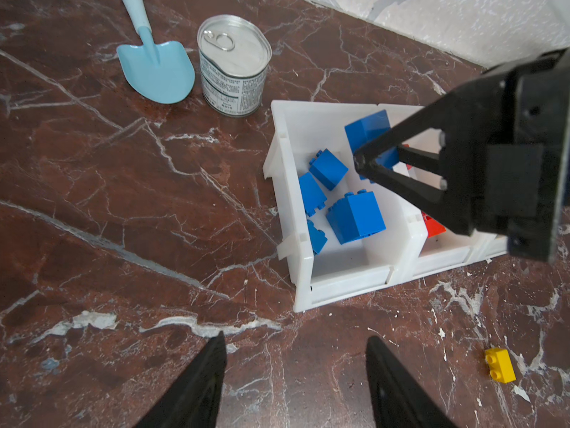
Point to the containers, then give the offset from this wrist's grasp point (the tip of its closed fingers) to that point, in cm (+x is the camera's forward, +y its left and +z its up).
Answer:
[347, 285], offset (14.0, -5.8, -1.5)

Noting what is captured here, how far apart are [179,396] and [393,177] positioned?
0.468 feet

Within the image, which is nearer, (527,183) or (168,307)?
(527,183)

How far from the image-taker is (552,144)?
0.243ft

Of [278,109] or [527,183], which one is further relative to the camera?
[278,109]

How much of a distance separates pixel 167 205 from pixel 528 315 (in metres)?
0.505

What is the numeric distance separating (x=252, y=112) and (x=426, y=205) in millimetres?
244

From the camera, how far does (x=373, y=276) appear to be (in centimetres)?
24.2

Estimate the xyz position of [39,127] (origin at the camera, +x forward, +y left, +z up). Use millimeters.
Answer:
(242, 236, 78)

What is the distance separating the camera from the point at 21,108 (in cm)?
24.3

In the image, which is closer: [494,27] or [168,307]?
[168,307]

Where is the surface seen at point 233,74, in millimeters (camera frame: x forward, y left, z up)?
(245, 52, 132)

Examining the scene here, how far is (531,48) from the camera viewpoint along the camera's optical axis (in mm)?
505

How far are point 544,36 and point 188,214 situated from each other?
776mm

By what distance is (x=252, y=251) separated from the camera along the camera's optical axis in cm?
26.0

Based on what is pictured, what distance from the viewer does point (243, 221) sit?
26.7 centimetres

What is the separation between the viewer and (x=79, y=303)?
21.1 centimetres

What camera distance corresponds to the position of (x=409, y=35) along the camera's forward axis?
1.595 ft
